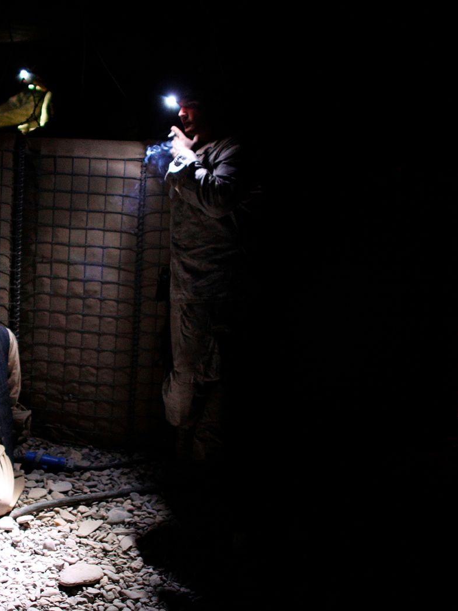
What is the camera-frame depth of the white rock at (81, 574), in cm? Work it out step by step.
Edge pixels: (58, 578), (103, 571)
Physical size parallel to the image plane: about 24.6 cm
Apparent size = sqrt((103 - 58)^2 + (578 - 571)^2) = 46 px
Focal length: about 460 px
Depth = focal length * physical size / apparent size = 460 * 24.6 / 46 = 246.0 cm
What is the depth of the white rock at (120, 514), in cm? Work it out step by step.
Edge pixels: (105, 520), (132, 516)
Physical size parallel to the image plane: about 17.8 cm
Apparent size = sqrt((132 - 105)^2 + (520 - 516)^2) = 27 px
Depth = focal length * physical size / apparent size = 460 * 17.8 / 27 = 303.3 cm
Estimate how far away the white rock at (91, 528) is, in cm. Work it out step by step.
Edge pixels: (76, 536), (101, 520)
Physical size parallel to the image plane: about 18.7 cm
Apparent size = sqrt((101 - 76)^2 + (536 - 520)^2) = 30 px
Depth = focal length * physical size / apparent size = 460 * 18.7 / 30 = 286.7 cm
